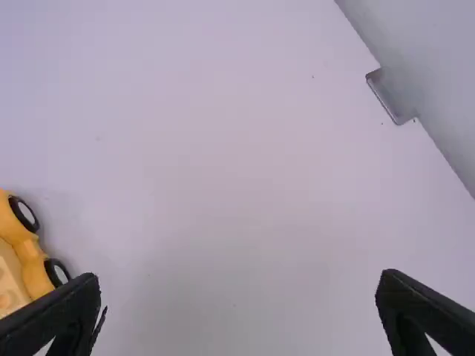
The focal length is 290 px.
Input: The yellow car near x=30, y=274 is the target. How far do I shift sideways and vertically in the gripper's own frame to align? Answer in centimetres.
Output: 12.1 cm to the left; 4.9 cm down
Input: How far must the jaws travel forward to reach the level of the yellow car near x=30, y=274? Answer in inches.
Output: 2.2 in
